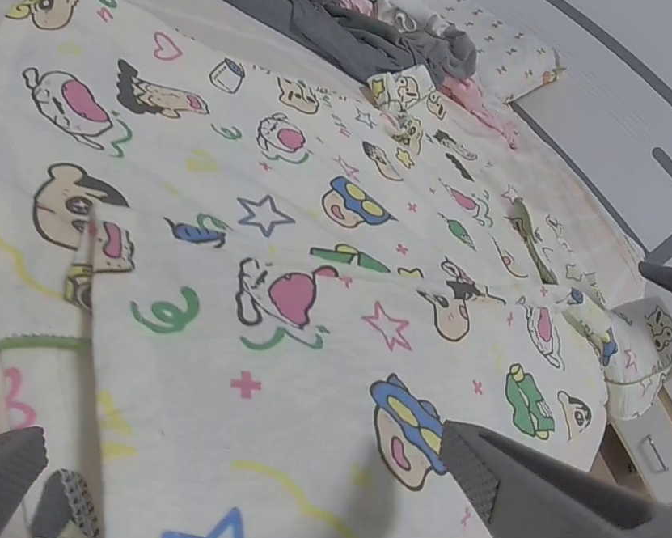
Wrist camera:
(1) How far does the camera sit from point column 536, row 403? Tell me briefly.
Solution: 8.9 inches from the camera.
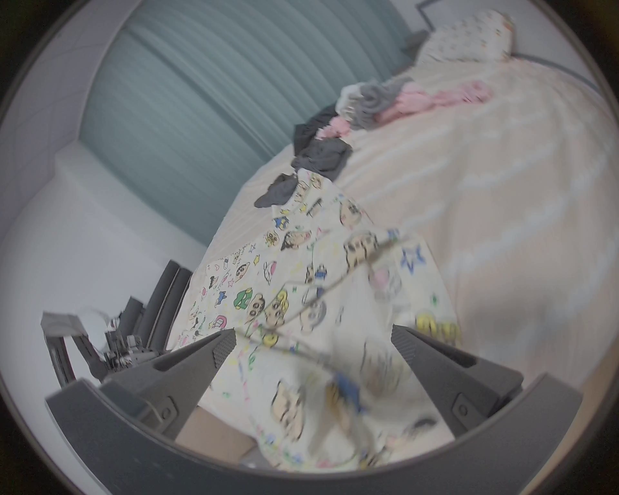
(2) How far does the camera sit from point column 378, row 144? Tell me briefly.
Solution: 11.7 inches from the camera.
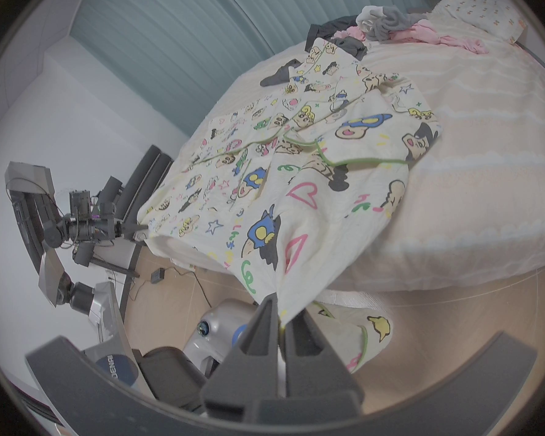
(3) How far does the camera sit from point column 406, row 312? Tell me briefly.
Solution: 13.0 inches from the camera.
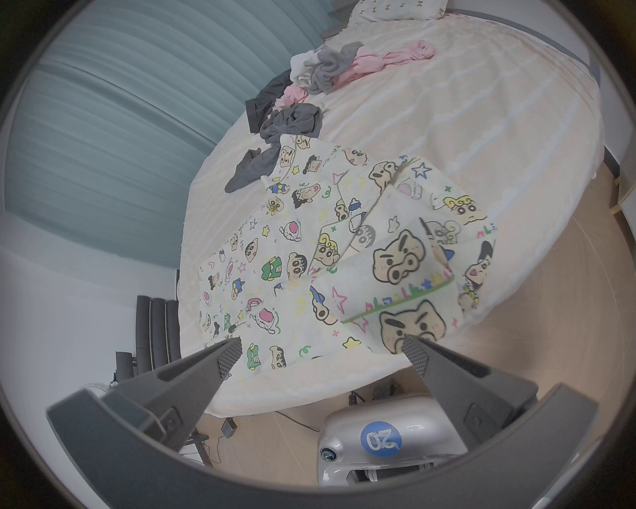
(4) How far does the camera sit from point column 429, row 218? Tell me briefly.
Solution: 6.5 inches from the camera.
